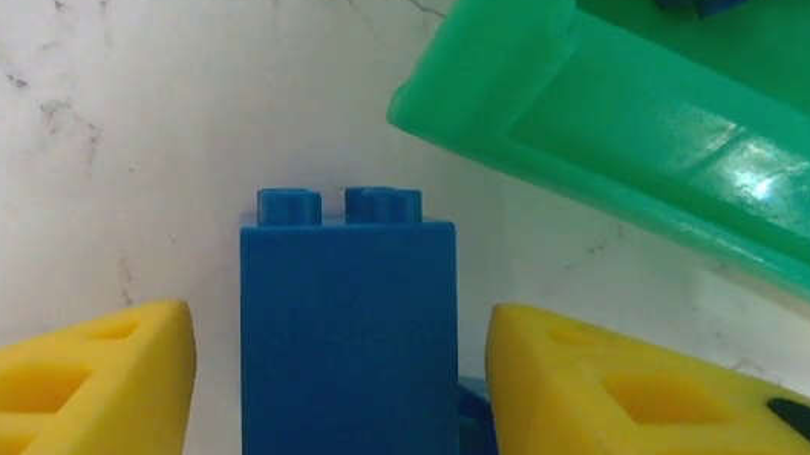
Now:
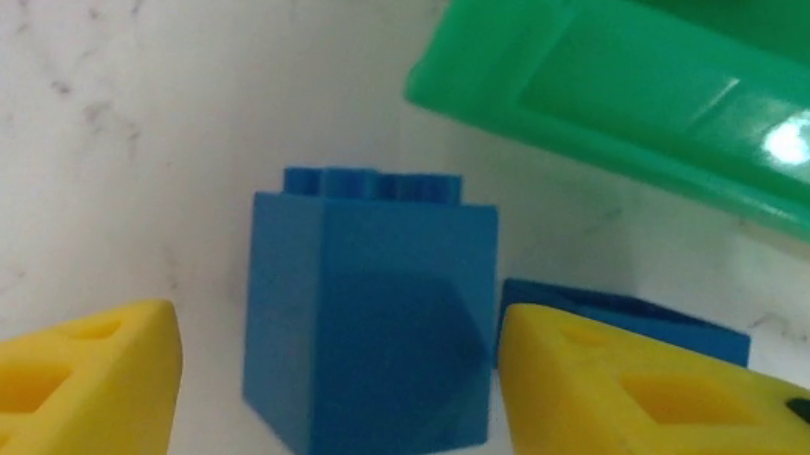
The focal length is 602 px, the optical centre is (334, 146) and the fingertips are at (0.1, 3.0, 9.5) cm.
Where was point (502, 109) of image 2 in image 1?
[493, 140]
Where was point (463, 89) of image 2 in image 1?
[453, 115]
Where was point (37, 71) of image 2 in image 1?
out of view
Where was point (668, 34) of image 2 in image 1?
[668, 72]
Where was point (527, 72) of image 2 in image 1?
[521, 104]
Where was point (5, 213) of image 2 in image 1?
out of view
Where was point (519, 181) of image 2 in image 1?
[504, 212]
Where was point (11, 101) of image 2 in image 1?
out of view
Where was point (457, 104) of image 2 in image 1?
[445, 131]
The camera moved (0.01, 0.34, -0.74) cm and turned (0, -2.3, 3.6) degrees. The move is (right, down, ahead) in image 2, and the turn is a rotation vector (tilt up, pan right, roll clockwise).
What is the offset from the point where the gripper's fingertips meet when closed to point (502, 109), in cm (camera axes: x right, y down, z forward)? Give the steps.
Match in image 1: (493, 140)
Lens distortion: small
With the camera's turn undone = (493, 140) rotated by (0, 2.3, -3.6) degrees = (518, 129)
Shift in y = 129 - 109 = 20 px
Pixels from centre = 129 - 146 = -17 px
Depth = (focal length * move down - pixels from centre * move ahead) / shift = (602 * 0.34 - (-17) * (-0.74)) / 20 = (204.68 - 12.58) / 20 = 192.1 / 20 = 9.6 cm
Right of the camera = (x - centre x) * depth / focal length = (502 - 334) * 9.6 / 602 = 2.7 cm
Down from the camera = (y - centre y) * depth / focal length = (109 - 146) * 9.6 / 602 = -0.6 cm
From the fingertips = (right, down, depth) - fingertips = (2.7, -0.6, 9.6) - (0.1, 3.0, 9.5) = (2.6, -3.6, 0.1) cm
Would closing now pinch that exact spot? no
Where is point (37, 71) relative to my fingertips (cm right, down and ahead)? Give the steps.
Match in image 1: out of view, so can't triangulate
Estimated depth ~ 11.8 cm
Right of the camera = (x - centre x) * depth / focal length = (37 - 334) * 11.8 / 602 = -5.8 cm
Down from the camera = (y - centre y) * depth / focal length = (71 - 146) * 11.8 / 602 = -1.5 cm
From the fingertips = (right, down, depth) - fingertips = (-5.8, -1.5, 11.8) - (0.1, 3.0, 9.5) = (-5.9, -4.5, 2.3) cm
Would closing now pinch that exact spot? no
